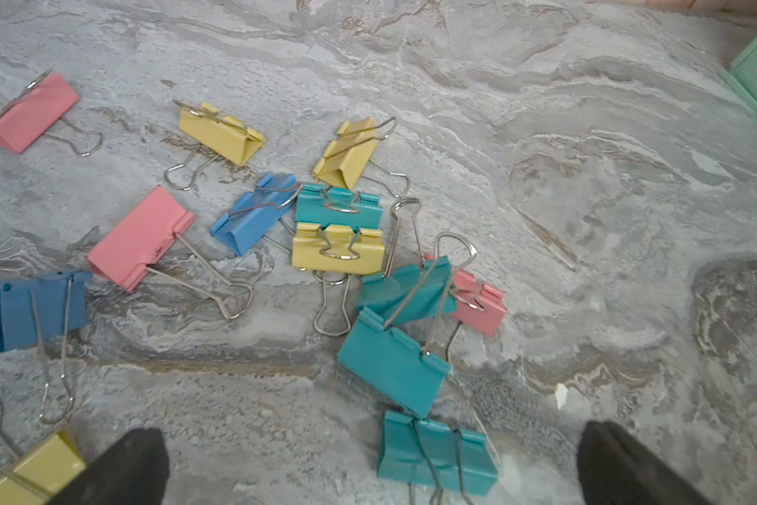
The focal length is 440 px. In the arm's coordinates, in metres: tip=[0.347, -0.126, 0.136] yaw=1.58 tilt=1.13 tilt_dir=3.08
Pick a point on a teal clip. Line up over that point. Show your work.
Teal clip: at (328, 204)
Going straight down, the gripper lands at: (325, 497)
Offset right in the picture: about -0.010 m
Offset up in the picture: about 0.127 m
Picture right, in the arm's axes = (cos(yaw), sin(yaw)) = (cos(1.58), sin(1.58)) = (-0.009, 1.000)
Picture up, in the arm's axes = (-sin(yaw), cos(yaw)) = (-1.000, -0.009)
Move = offset right * picture right + offset up * picture up = -0.010 * (-0.009, 1.000) + 0.127 * (-1.000, -0.009) = (-0.127, -0.011) m
Goal = tip + move = (0.347, -0.126) + (-0.127, -0.011) = (0.220, -0.137) m
Length of the move = sqrt((-0.127)^2 + (-0.011)^2) = 0.127 m
Lined up before moving (within 0.02 m)? 0.127 >= 0.02, so no
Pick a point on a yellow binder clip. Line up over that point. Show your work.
Yellow binder clip: at (5, 502)
Going straight down, the gripper lands at: (325, 497)
Offset right in the picture: about -0.120 m
Offset up in the picture: about -0.004 m
Picture right, in the arm's axes = (cos(yaw), sin(yaw)) = (cos(1.58), sin(1.58)) = (-0.009, 1.000)
Picture up, in the arm's axes = (-sin(yaw), cos(yaw)) = (-1.000, -0.009)
Move = offset right * picture right + offset up * picture up = -0.120 * (-0.009, 1.000) + (-0.004) * (-1.000, -0.009) = (0.005, -0.120) m
Goal = tip + move = (0.347, -0.126) + (0.005, -0.120) = (0.352, -0.246) m
Length of the move = sqrt(0.005^2 + (-0.120)^2) = 0.120 m
Lined up before moving (within 0.02 m)? 0.120 >= 0.02, so no
